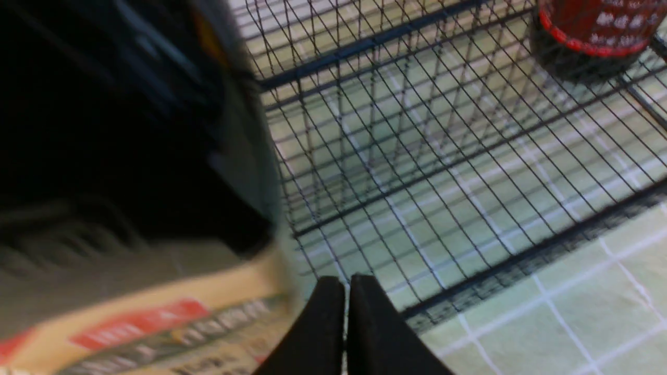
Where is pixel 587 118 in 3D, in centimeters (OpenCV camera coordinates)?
(17.2, -5.1, 32.4)

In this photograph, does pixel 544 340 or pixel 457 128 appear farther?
pixel 457 128

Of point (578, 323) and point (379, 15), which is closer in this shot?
point (578, 323)

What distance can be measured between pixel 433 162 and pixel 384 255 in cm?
7.1

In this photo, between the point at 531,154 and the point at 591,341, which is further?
the point at 531,154

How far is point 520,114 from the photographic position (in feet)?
1.060

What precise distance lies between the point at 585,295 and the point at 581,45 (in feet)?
0.451

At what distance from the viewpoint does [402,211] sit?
289 mm

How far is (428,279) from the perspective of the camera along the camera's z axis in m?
0.270

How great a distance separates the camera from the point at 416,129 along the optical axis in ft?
1.040

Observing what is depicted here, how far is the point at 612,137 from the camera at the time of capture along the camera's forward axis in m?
0.317

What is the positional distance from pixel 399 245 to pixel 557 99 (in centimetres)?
15.8

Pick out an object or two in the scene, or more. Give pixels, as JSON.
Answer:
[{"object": "blurred beige-labelled bottle", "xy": [157, 311]}]

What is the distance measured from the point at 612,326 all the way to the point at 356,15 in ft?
0.895

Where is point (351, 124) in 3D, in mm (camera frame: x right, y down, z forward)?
(11, -47, 319)

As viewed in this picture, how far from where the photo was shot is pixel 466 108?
32.5 cm

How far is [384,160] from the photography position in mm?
306

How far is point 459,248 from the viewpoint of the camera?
0.913 ft
